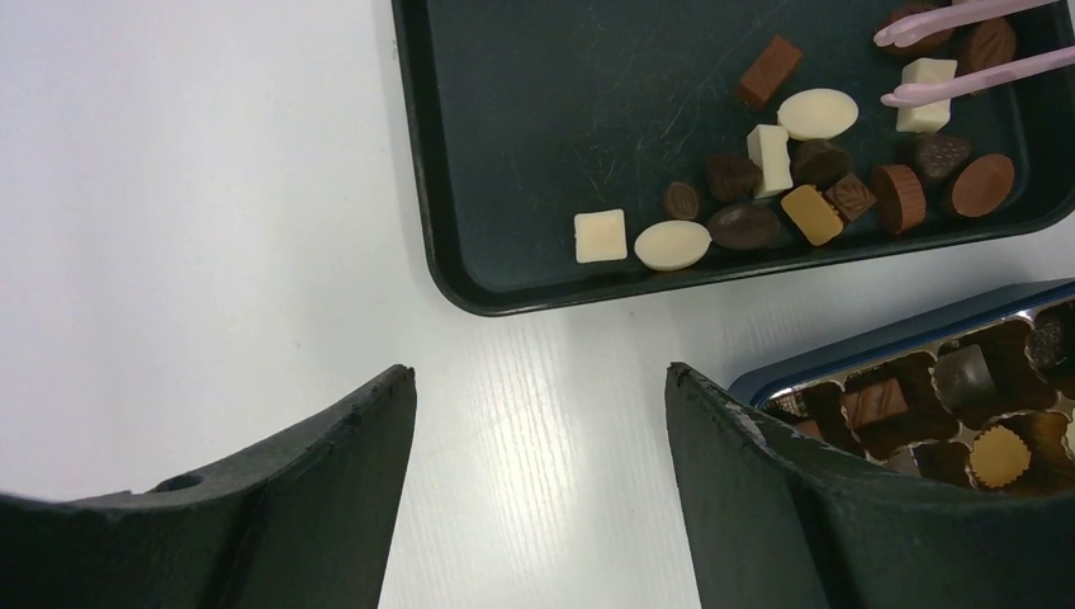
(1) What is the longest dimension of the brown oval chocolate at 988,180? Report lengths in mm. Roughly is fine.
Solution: 39 mm
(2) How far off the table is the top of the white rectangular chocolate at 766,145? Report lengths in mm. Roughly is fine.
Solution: 21 mm
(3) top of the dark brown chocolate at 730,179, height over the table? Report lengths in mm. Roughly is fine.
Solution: 24 mm
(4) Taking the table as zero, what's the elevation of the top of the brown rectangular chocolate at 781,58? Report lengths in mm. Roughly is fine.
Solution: 15 mm
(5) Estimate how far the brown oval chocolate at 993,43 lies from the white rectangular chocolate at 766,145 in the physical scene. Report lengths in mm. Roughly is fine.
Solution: 125 mm
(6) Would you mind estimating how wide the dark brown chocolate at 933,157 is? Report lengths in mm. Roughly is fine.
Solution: 26 mm
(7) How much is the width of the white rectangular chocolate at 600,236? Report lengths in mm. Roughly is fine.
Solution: 27 mm
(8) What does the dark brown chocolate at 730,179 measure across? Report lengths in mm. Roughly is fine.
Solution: 26 mm
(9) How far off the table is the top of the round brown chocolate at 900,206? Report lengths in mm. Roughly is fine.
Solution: 24 mm
